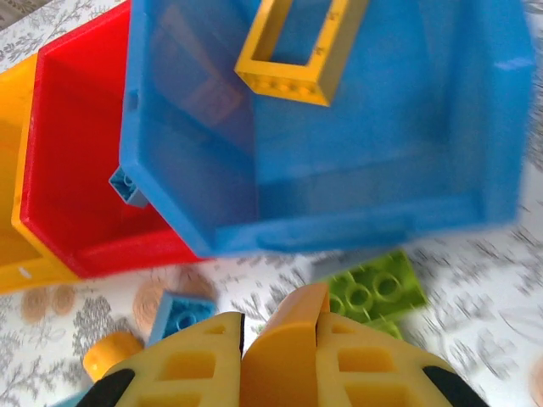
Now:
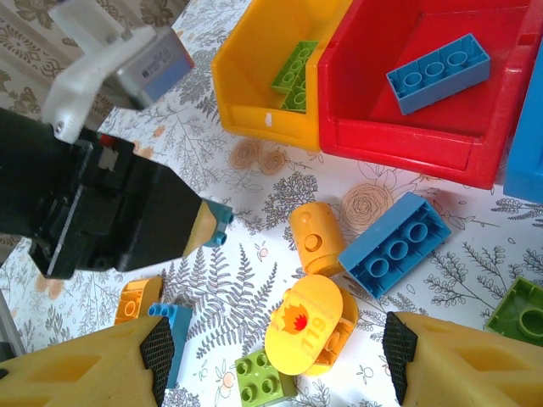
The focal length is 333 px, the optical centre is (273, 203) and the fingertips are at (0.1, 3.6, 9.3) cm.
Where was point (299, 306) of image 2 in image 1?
out of view
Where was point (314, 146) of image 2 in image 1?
[76, 278]
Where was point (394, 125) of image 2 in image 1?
[120, 241]
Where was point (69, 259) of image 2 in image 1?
out of view
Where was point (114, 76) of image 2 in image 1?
out of view
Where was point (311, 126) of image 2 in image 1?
[60, 266]
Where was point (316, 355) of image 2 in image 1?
out of view
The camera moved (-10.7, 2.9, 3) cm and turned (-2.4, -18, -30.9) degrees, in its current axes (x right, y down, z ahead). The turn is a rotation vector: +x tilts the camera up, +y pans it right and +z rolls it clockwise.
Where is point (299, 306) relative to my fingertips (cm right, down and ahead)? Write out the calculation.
Same point in image 1: out of view, so can't triangulate
Depth by eye: about 21.0 cm
Right of the camera = (x - centre x) * depth / focal length = (299 - 273) * 21.0 / 333 = 1.6 cm
Down from the camera = (y - centre y) * depth / focal length = (306 - 203) * 21.0 / 333 = 6.5 cm
Offset = (right, down, depth) - fingertips = (1.6, 6.5, 21.0) - (0.1, 3.6, 9.3) = (1.5, 2.9, 11.7) cm
Between the fingers? no
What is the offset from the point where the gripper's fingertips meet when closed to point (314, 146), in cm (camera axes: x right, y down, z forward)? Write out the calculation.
Same point in image 1: (76, 278)
Lens distortion: small
Corrected for the turn = (76, 278) rotated by (2.4, 18, 30.9) degrees = (190, 184)
Shift in x = 190 - 314 = -124 px
Pixels from centre = 190 - 273 = -83 px
Depth = (focal length * move right - pixels from centre * move ahead) / shift = (333 * (-10.7) - (-83) * 3) / (-124) = (-3563.1 - (-249)) / (-124) = -3314.1 / (-124) = 26.7 cm
Right of the camera = (x - centre x) * depth / focal length = (314 - 273) * 26.7 / 333 = 3.3 cm
Down from the camera = (y - centre y) * depth / focal length = (146 - 203) * 26.7 / 333 = -4.6 cm
Offset = (right, down, depth) - fingertips = (3.3, -4.6, 26.7) - (0.1, 3.6, 9.3) = (3.2, -8.2, 17.4) cm
Between the fingers? no
